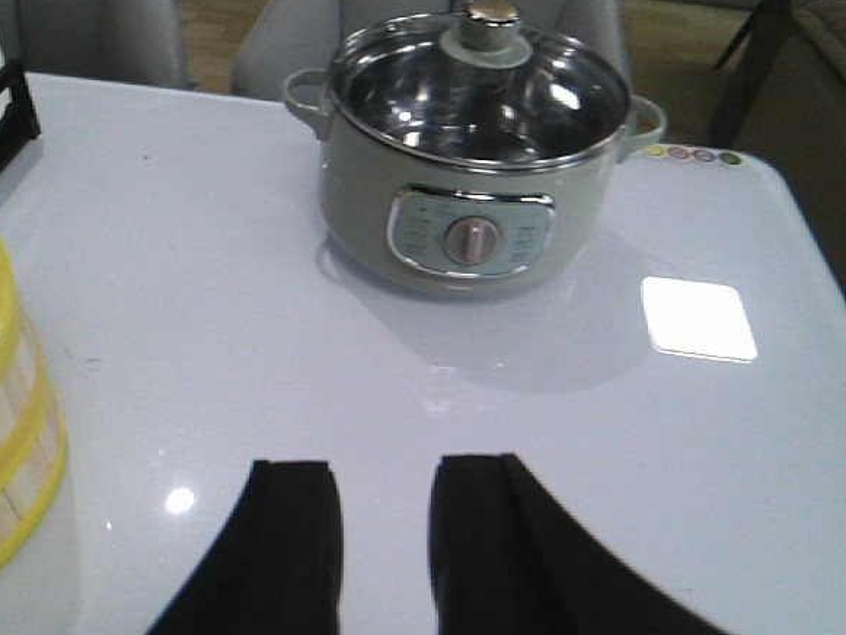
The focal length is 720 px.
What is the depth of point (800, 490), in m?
0.490
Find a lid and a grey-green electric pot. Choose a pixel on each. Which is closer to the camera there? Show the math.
Lid: at (446, 66), depth ≈ 55.4 cm
Grey-green electric pot: at (440, 192), depth ≈ 49.8 cm
Compare the depths: 49.8 < 55.4
Answer: grey-green electric pot
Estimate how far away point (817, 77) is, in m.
1.338
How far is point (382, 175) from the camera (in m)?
0.513
